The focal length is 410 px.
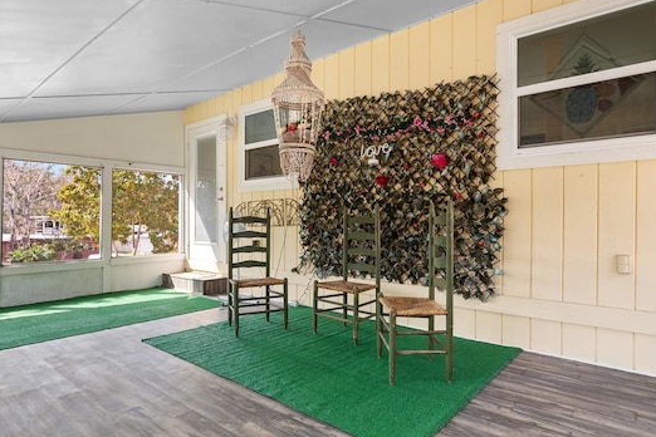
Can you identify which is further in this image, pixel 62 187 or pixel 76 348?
pixel 62 187

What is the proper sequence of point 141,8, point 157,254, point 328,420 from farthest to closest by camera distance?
point 157,254 → point 141,8 → point 328,420

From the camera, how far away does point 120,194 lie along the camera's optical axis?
612 cm

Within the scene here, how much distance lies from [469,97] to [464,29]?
0.66m

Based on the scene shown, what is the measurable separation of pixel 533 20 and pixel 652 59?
0.90 meters

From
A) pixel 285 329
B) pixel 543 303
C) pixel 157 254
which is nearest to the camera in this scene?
pixel 543 303

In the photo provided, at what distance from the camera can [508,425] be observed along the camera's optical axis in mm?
2289

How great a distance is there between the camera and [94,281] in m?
5.83

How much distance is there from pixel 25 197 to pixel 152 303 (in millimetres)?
2177

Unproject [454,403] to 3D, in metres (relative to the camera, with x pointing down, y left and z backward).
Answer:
(1.10, -0.75, -2.49)

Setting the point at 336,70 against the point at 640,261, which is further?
the point at 336,70

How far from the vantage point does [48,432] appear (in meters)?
2.12

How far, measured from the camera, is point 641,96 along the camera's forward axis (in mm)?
3036

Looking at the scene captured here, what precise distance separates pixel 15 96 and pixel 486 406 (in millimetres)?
4737

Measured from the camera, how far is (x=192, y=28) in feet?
11.1

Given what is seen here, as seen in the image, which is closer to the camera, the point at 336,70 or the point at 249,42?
the point at 249,42

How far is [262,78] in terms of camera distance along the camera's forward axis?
5.53 meters

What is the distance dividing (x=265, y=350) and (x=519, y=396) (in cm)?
189

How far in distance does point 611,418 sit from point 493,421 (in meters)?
0.68

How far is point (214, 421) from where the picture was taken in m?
2.28

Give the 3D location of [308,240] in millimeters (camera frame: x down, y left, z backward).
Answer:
(264, 244, -4948)

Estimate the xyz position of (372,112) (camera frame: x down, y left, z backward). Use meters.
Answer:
(-1.15, -0.47, -4.43)

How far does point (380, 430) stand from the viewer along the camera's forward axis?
2.17 m
